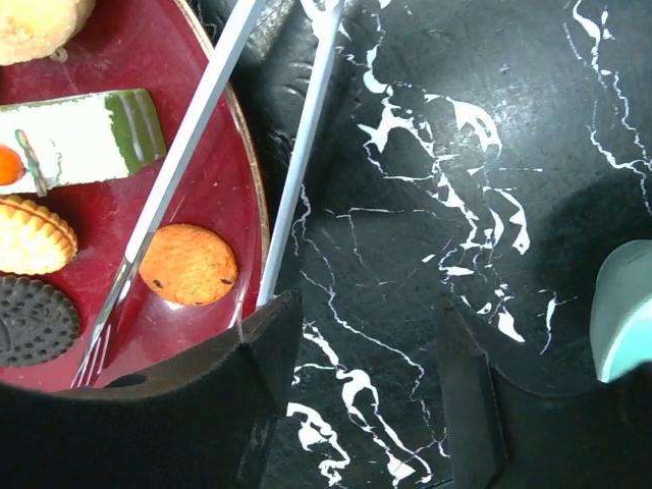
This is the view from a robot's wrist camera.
the biscuit at (188, 270) depth estimate - 19.9 cm
distance from fingertips to the cake slice at (92, 134) - 10.5 cm
gripper lateral delta to the biscuit at (188, 270) - 8.2 cm left
